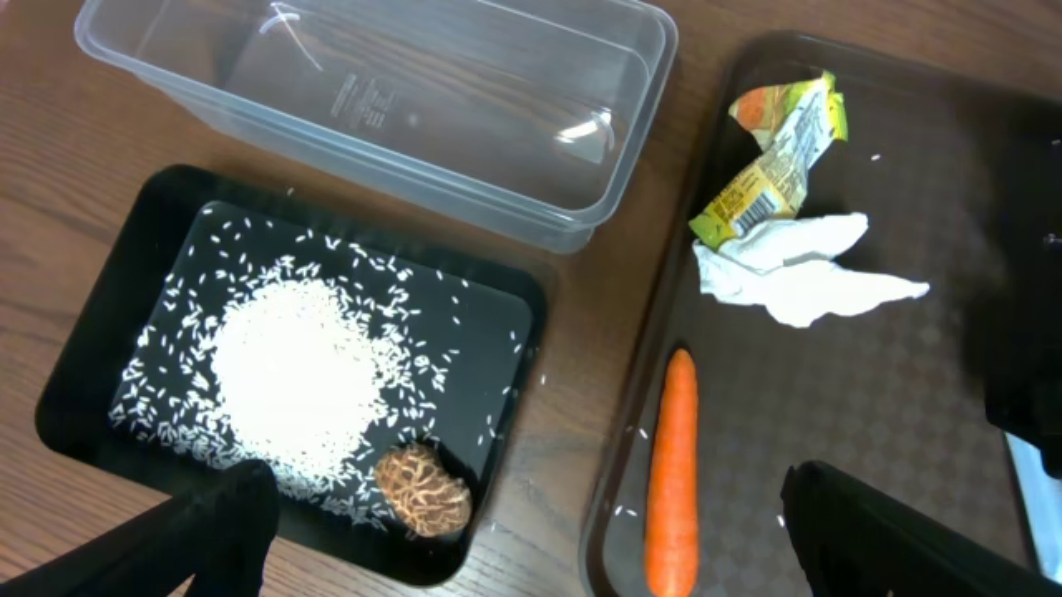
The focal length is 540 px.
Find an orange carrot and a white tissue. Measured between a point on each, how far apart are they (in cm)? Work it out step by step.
Orange carrot: at (672, 549), depth ~ 30.0 cm
White tissue: at (772, 271), depth ~ 32.6 cm
Difference across the image ~ 17.1 cm
Depth difference = 32.6 - 30.0 = 2.6 cm
Total distance = sqrt(difference across the image**2 + depth difference**2) = sqrt(17.1**2 + 2.6**2) = 17.3 cm
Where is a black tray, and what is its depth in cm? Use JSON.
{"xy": [422, 563], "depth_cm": 32.0}
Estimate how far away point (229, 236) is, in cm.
37.3
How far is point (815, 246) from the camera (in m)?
0.32
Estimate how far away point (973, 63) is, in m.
0.38
